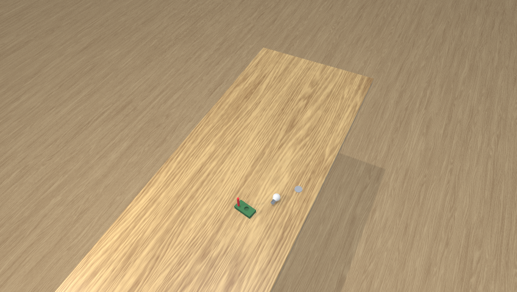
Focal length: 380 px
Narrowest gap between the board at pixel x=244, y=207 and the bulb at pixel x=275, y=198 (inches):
2.1 inches
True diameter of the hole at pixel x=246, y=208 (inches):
0.6 inches
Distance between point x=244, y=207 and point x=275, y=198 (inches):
4.0 inches
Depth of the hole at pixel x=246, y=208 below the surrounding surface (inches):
0.3 inches
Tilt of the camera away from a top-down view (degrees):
41 degrees
